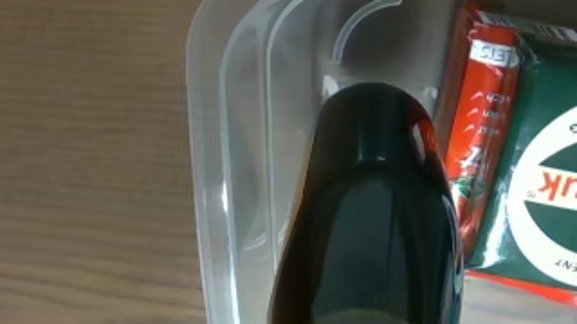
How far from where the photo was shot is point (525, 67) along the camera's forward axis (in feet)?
0.440

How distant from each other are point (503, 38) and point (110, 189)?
0.159 m

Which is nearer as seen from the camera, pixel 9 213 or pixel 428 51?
pixel 428 51

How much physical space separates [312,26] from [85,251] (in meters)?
0.134

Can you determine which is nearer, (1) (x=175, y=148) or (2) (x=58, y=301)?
(1) (x=175, y=148)

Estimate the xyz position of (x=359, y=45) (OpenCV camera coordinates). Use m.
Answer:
(0.025, -0.040, 0.202)

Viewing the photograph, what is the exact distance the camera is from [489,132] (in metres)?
0.158

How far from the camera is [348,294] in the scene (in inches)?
3.58

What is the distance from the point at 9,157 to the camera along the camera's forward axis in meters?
0.241

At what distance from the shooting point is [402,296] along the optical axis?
9.1 cm

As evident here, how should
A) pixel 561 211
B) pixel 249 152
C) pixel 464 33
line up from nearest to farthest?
pixel 561 211
pixel 464 33
pixel 249 152

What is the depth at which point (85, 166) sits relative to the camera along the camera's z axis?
23.7 centimetres

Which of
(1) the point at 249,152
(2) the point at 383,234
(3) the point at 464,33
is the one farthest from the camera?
(1) the point at 249,152

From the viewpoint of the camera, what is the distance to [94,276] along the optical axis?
255mm

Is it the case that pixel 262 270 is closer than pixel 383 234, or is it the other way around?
pixel 383 234

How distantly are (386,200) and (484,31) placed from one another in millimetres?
74

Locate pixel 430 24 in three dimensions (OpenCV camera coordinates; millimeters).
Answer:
(48, -46, 195)

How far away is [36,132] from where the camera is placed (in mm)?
235

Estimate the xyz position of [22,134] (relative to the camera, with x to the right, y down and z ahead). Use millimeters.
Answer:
(-102, -11, 236)

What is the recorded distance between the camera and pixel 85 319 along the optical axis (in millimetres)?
265

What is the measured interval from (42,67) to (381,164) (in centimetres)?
15.8

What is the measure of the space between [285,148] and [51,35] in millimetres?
93

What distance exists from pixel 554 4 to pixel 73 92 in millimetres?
173
